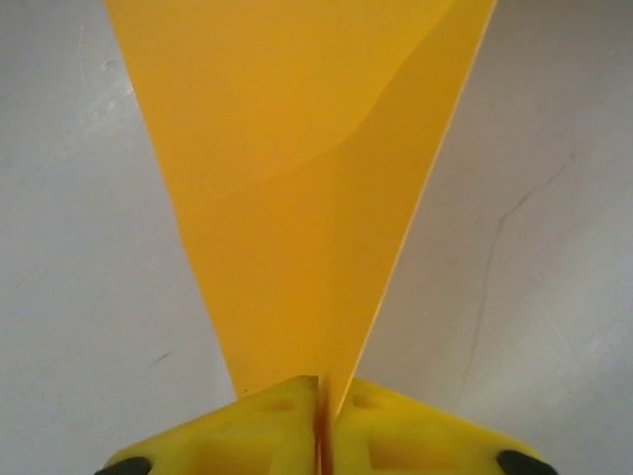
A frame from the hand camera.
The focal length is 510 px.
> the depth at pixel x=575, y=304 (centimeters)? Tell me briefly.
10.3 centimeters or so.
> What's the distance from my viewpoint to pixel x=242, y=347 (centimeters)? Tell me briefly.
The camera is 11.6 centimeters from pixel x=242, y=347.
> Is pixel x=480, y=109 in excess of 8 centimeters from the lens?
yep
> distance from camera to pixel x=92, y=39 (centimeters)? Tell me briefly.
About 11.9 centimeters from the camera.
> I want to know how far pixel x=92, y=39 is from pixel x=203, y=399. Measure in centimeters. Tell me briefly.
I get 9.0 centimeters.
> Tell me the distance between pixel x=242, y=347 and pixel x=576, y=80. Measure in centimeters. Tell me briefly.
approx 9.0 centimeters
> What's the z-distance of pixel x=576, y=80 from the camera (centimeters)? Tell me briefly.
Its depth is about 10.0 centimeters.
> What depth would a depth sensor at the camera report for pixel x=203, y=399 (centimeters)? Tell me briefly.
12.0 centimeters, roughly.
